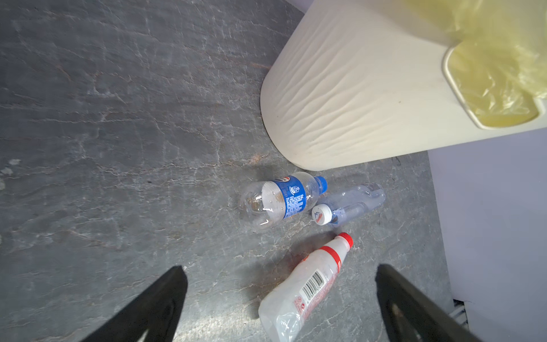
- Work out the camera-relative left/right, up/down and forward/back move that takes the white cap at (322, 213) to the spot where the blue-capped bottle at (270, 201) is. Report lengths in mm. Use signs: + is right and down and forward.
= [-84, -30, -74]
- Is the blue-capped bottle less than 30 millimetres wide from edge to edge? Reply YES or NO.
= NO
